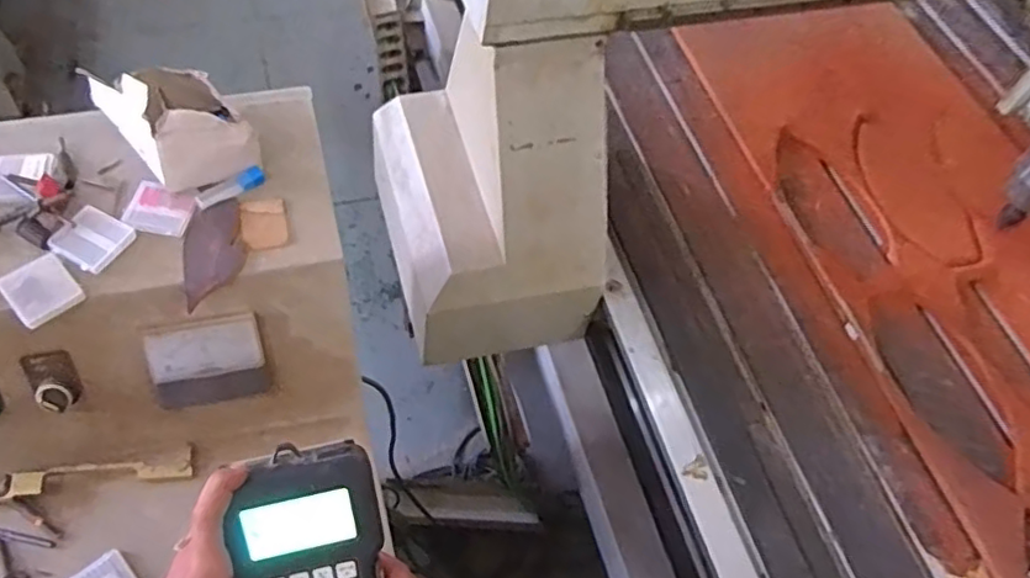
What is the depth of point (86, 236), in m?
0.608
